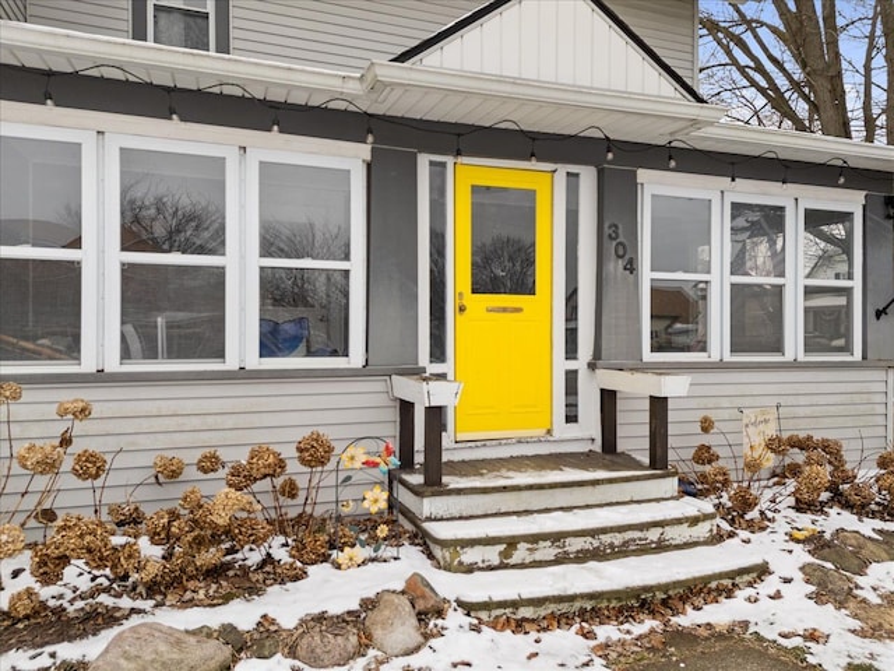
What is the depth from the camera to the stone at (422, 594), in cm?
302.1
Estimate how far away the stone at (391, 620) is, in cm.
282.0
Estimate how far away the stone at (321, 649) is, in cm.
270.3
